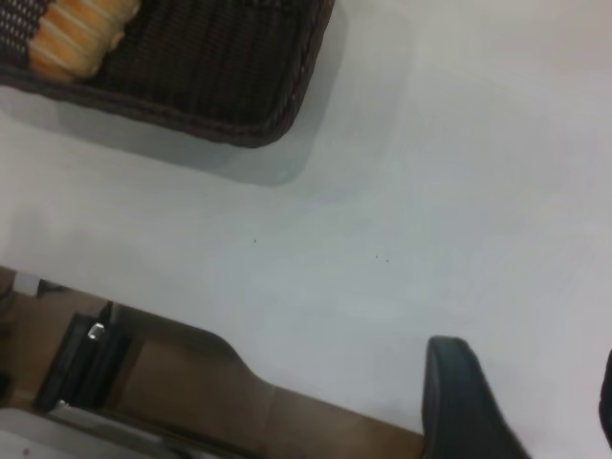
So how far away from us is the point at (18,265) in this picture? 52.0cm, roughly.
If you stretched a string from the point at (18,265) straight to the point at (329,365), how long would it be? The distance is about 28.8cm.
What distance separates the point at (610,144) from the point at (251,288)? Somewhere around 33.4cm.
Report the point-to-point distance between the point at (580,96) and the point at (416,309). About 24.2cm.
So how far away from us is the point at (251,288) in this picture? The camera is 49.9cm from the point at (251,288).
